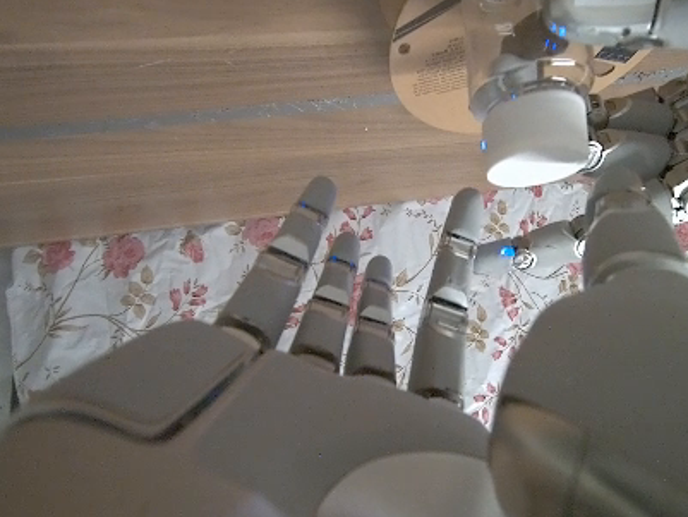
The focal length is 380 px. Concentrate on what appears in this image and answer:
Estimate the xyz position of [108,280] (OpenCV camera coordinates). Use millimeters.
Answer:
(-341, 35, 642)

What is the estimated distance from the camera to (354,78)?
1.193 feet

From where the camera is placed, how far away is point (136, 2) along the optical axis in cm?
28.9

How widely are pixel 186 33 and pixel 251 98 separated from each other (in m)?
0.076

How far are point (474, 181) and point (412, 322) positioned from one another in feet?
0.769

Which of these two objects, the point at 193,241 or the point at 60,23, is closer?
the point at 60,23

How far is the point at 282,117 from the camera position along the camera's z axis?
411mm

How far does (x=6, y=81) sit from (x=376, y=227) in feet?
1.416

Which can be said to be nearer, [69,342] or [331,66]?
[331,66]

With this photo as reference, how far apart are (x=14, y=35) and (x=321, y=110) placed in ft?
0.712

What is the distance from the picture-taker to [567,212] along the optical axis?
640 mm

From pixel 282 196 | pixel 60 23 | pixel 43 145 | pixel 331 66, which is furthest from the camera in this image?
pixel 282 196

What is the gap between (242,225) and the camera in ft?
2.156

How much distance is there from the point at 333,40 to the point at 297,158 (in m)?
0.175

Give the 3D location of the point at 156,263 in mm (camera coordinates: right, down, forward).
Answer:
(-277, 11, 648)

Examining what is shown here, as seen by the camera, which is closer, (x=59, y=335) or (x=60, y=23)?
(x=60, y=23)

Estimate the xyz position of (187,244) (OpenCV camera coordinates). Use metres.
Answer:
(-0.235, -0.017, 0.654)

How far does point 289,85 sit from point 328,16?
7.8 centimetres

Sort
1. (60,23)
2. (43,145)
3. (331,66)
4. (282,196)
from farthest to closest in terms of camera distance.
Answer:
(282,196), (43,145), (331,66), (60,23)

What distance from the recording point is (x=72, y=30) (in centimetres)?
30.8

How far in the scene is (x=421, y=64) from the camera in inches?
10.15

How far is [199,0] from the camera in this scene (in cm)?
28.9

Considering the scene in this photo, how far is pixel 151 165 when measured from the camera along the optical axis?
0.473m
